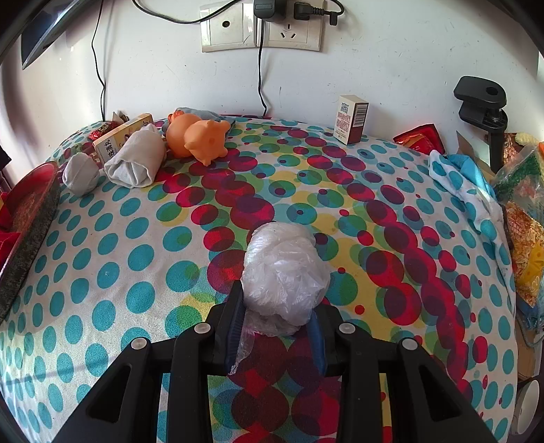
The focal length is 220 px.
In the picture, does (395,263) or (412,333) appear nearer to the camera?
(412,333)

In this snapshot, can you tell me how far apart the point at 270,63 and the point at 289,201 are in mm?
305

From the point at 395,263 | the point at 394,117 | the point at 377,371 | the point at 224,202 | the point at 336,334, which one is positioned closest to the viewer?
the point at 377,371

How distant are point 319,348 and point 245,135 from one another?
26.3 centimetres

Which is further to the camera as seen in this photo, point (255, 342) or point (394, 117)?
point (394, 117)

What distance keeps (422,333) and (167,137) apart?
302 mm

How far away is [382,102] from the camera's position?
1.093ft

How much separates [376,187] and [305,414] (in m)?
0.20

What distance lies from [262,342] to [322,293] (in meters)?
0.04

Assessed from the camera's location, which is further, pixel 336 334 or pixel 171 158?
pixel 171 158

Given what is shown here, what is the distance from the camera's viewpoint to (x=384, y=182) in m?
0.21

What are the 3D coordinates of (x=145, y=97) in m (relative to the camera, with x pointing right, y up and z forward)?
(-0.287, 0.287, 0.367)

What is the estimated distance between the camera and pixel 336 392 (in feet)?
0.28

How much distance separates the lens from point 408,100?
12.32 inches

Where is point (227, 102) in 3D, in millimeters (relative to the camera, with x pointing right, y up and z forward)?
(-89, 242, 380)

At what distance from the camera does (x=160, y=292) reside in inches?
4.87

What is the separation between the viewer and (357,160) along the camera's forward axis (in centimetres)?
23.5

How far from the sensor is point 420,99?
30.1 centimetres

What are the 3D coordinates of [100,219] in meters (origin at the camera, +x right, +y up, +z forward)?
(-0.177, 0.005, 0.169)

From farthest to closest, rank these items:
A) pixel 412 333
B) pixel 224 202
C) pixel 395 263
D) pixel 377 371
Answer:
1. pixel 224 202
2. pixel 395 263
3. pixel 412 333
4. pixel 377 371

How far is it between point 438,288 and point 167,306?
7.68 inches

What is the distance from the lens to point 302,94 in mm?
354

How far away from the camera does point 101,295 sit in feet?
0.38
